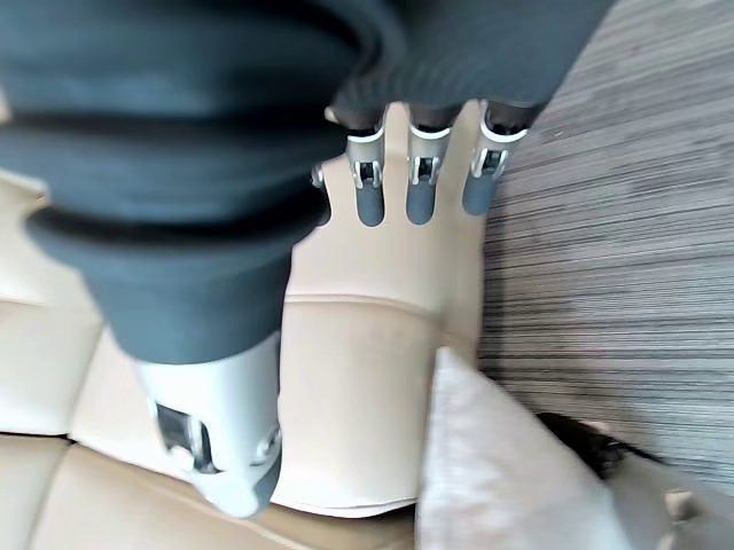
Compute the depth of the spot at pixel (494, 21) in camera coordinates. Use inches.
2.6in

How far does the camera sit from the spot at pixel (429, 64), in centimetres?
7.3cm

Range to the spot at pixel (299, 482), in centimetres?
38.6cm

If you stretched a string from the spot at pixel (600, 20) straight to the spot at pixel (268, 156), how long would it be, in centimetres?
7.3cm

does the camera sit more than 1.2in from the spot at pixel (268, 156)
Yes

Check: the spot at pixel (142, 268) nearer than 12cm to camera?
Yes

